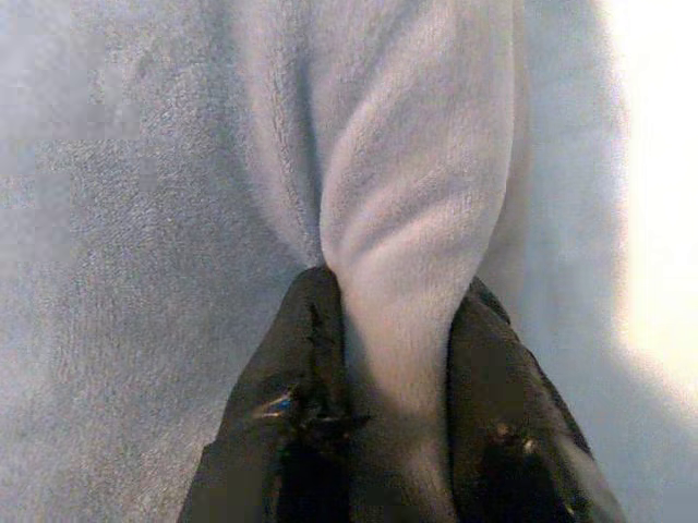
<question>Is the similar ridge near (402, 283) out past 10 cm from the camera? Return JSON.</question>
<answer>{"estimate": false}</answer>
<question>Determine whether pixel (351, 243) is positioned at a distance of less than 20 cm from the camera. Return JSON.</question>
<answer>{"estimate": true}</answer>
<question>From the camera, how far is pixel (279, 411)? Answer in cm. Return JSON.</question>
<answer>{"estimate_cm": 6.2}</answer>
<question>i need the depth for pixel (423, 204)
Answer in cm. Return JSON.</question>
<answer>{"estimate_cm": 7.5}</answer>
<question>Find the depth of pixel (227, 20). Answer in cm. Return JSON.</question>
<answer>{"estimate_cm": 8.4}</answer>
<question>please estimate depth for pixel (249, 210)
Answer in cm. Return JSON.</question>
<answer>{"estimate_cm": 9.5}</answer>
